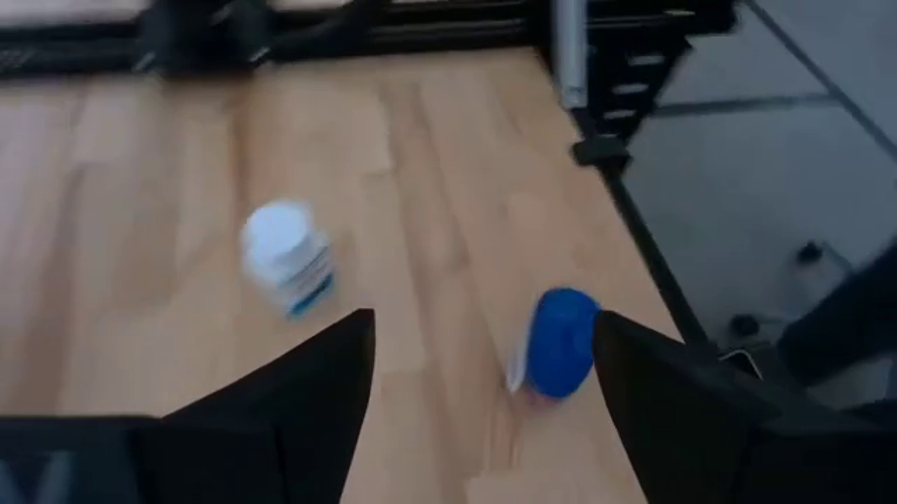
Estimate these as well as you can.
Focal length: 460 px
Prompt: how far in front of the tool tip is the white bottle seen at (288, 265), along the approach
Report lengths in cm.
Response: 17.3 cm.

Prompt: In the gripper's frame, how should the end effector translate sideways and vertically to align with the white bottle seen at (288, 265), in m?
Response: Left 0.115 m / down 0.049 m.

